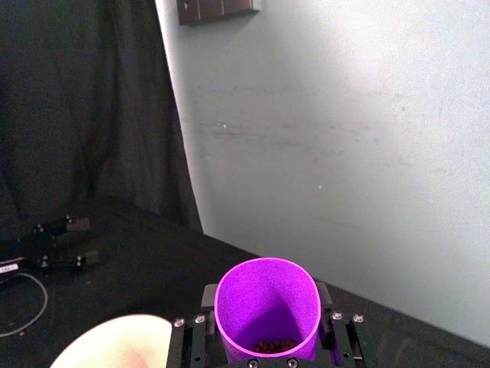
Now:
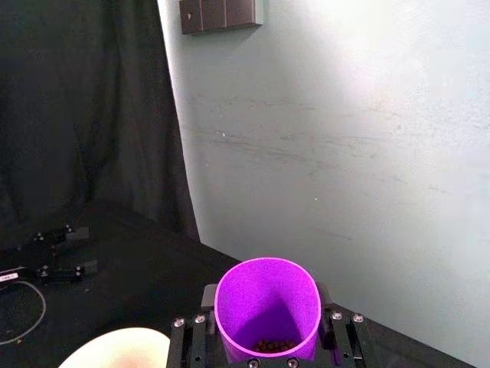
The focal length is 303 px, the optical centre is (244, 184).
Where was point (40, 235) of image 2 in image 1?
[39, 227]
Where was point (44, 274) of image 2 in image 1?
[44, 264]
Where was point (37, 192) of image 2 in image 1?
[39, 188]
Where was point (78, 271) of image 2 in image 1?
[79, 261]
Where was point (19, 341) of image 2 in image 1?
[21, 333]
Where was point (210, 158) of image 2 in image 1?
[211, 150]
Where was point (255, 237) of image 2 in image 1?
[259, 229]
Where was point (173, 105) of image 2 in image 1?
[172, 97]
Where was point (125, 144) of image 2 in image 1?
[125, 138]
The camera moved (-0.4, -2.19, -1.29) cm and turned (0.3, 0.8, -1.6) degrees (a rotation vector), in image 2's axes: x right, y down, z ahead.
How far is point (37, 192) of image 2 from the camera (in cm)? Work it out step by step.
In image 1: (39, 188)
Lens distortion: small
Corrected for the turn = (39, 188) rotated by (-0.3, -0.8, 1.6) degrees = (33, 184)
Disparity in y = 184 − 192 = -8 px, too small to triangulate
Estimated depth ≈ 83.0 cm
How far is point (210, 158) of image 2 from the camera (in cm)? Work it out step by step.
In image 1: (211, 150)
Lens distortion: small
Corrected for the turn = (211, 150) rotated by (-0.3, -0.8, 1.6) degrees = (208, 151)
Disparity in y = 151 − 158 = -7 px, too small to triangulate
Estimated depth ≈ 101.2 cm
